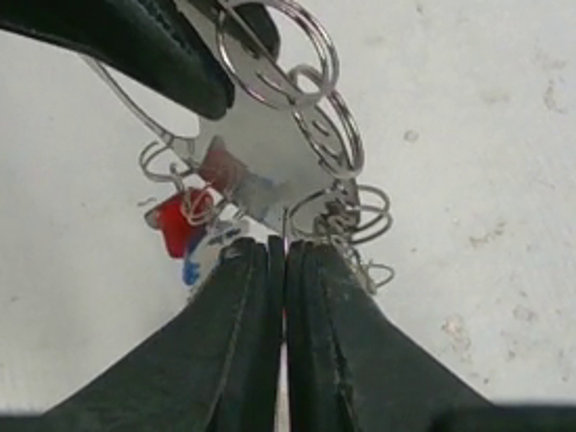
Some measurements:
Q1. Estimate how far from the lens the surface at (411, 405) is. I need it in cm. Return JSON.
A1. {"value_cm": 8.1}

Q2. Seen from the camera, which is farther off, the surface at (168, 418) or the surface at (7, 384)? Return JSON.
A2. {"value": "surface at (7, 384)"}

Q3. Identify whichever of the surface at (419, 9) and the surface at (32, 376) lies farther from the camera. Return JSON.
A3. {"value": "surface at (419, 9)"}

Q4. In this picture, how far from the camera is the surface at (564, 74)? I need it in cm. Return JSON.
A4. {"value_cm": 46.2}

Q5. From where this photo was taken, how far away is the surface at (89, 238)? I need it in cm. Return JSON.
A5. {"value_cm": 41.7}

